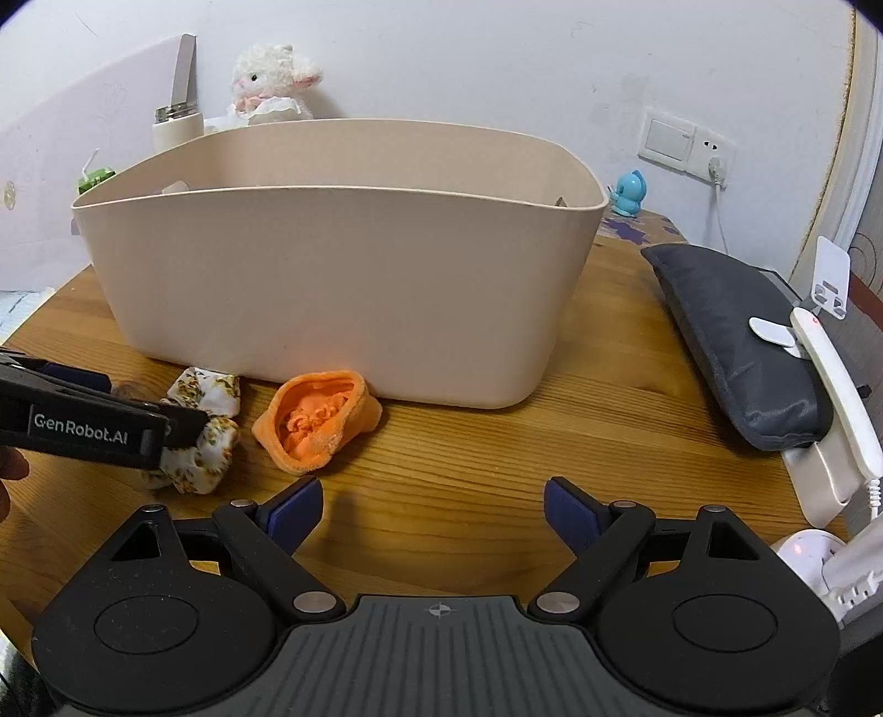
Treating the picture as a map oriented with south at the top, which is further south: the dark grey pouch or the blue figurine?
the blue figurine
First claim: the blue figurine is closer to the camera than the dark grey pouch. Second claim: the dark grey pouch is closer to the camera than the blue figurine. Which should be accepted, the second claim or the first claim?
the second claim
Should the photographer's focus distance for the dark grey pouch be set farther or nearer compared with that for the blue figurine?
nearer
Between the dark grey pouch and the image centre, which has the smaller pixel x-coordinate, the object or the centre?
the centre
